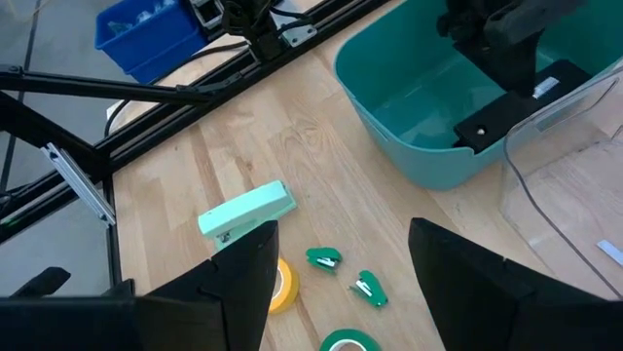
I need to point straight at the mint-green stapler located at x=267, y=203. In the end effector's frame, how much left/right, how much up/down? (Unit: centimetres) Left: 6.7 cm, down: 10.9 cm.
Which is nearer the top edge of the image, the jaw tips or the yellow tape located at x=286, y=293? The jaw tips.
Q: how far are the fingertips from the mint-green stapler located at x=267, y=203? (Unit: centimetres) 28.5 cm.
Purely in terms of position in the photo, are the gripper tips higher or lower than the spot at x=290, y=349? Higher.
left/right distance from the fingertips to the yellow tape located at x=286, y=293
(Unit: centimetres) Left: 4.0 cm.
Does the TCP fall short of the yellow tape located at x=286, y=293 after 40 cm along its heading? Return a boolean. False
